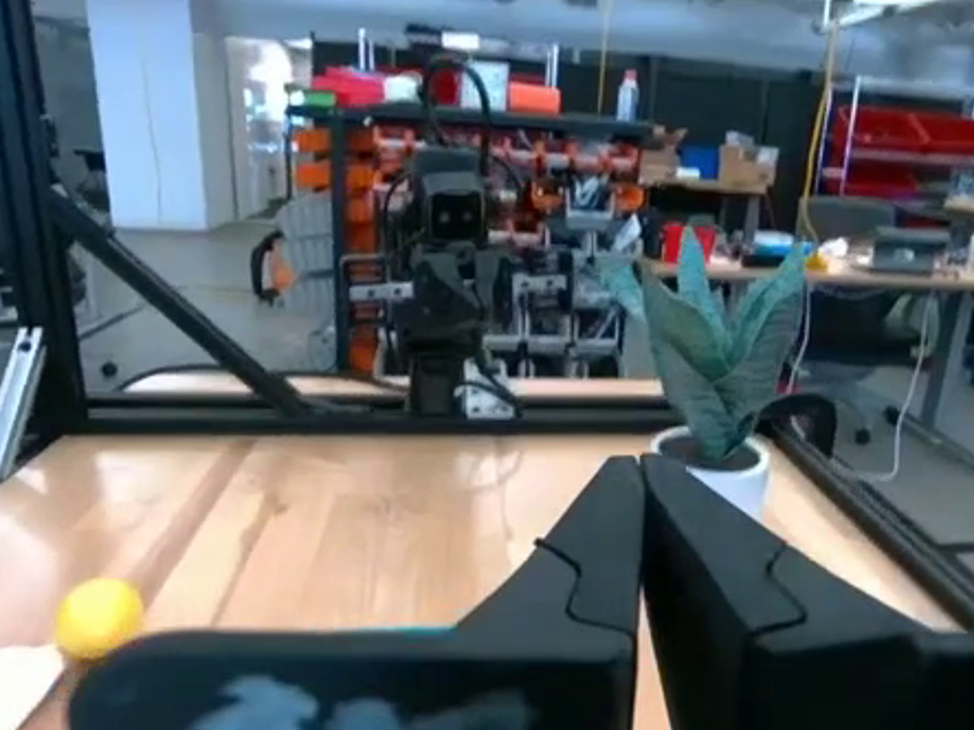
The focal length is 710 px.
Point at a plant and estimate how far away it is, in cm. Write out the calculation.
Position in the image: (722, 350)
Opposite edges: (657, 367), (802, 288)
Size in the image = √((802 − 657)² + (367 − 288)²) = 165 px
True size ≈ 11.3 cm
Depth = focal length × true size ÷ size in the image = 710 × 11.3 ÷ 165 = 48.6 cm
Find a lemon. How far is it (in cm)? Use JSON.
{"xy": [102, 607], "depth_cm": 39.8}
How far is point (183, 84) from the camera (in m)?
4.84
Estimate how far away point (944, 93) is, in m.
4.80
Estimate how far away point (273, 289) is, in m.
4.15
